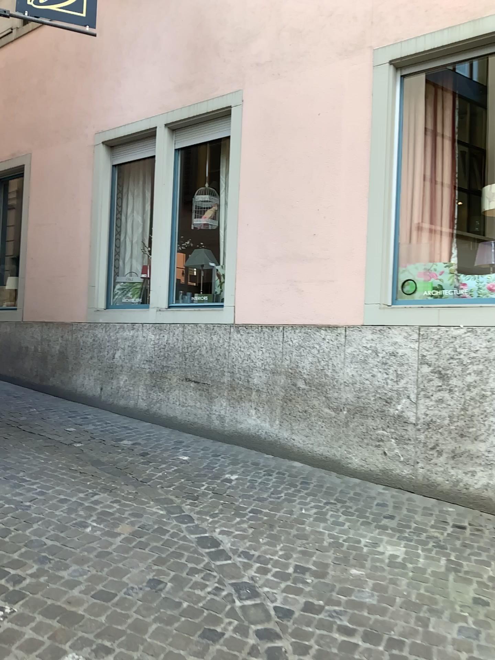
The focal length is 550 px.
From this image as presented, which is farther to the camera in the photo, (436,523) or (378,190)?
(378,190)

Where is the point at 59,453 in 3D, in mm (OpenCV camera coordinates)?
(-1514, 1005, 4391)

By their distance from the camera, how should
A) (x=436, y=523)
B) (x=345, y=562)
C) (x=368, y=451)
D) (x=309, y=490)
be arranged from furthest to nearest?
(x=368, y=451)
(x=309, y=490)
(x=436, y=523)
(x=345, y=562)

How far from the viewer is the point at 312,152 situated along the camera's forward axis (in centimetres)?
489

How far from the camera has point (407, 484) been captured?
4215 mm

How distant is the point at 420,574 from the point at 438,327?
6.48 feet

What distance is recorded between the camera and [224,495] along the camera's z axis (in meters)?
3.85

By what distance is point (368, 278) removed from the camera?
4559 mm

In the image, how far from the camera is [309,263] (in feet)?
16.1

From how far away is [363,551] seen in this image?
3062 mm

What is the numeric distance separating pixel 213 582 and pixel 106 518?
3.02 feet

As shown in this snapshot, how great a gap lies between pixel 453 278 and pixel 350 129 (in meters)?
1.54

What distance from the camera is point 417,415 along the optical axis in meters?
4.22

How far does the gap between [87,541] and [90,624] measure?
0.73 m

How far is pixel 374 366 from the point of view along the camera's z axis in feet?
14.6

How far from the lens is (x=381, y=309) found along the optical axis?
4.52 m

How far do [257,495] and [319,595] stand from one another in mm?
1358

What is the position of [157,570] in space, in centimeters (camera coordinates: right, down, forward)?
(-45, 118, 268)

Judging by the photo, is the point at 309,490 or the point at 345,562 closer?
the point at 345,562

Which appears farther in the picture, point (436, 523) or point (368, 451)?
point (368, 451)

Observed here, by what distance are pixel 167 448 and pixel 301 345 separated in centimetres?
150

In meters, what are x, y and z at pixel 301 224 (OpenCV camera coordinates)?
(0.48, -0.94, 4.96)

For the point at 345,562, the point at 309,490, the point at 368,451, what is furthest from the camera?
the point at 368,451
